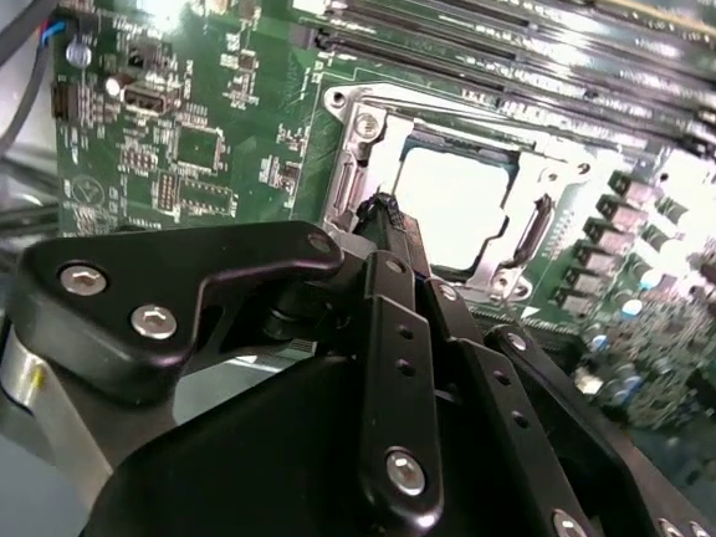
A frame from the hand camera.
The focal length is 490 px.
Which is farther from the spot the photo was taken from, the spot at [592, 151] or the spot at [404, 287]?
Of the spot at [592, 151] and the spot at [404, 287], the more remote from the camera is the spot at [592, 151].
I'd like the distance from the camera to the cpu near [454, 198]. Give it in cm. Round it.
Seen from the camera, the cpu near [454, 198] lies at a depth of 18 cm.
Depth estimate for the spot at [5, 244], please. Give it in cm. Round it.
The range from the camera to the spot at [5, 244] is 22 cm.
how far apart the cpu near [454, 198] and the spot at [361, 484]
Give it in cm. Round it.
The vector from the cpu near [454, 198] to the spot at [361, 484] has a length of 14 cm.
